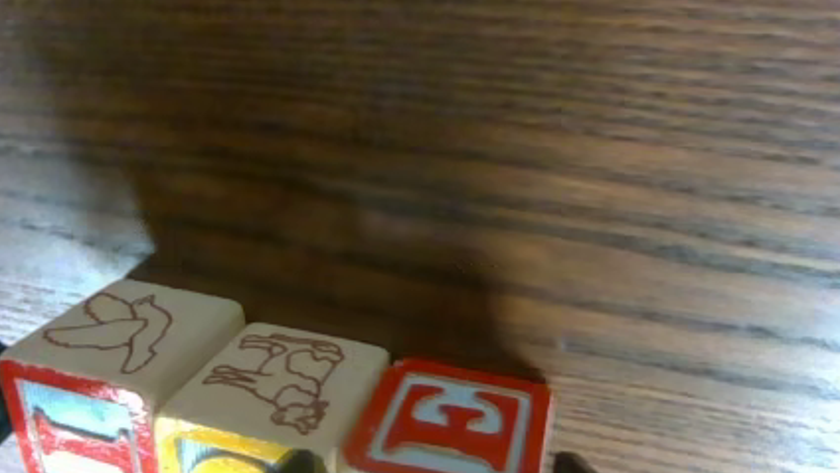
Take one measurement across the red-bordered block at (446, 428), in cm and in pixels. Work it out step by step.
True span ≈ 2.8 cm
Endpoints: (364, 410), (542, 449)
Span in the image = √((542 − 364)² + (449 − 410)²) = 182 px
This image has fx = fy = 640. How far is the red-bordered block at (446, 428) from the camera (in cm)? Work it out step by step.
Distance from the camera = focal length × true span / span in the image = 640 × 2.8 / 182 = 9.8 cm
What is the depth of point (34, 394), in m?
0.106
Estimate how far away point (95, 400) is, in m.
0.102
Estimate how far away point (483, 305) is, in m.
0.112
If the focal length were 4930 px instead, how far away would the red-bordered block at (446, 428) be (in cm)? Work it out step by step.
Distance from the camera = focal length × true span / span in the image = 4930 × 2.8 / 182 = 75.8 cm
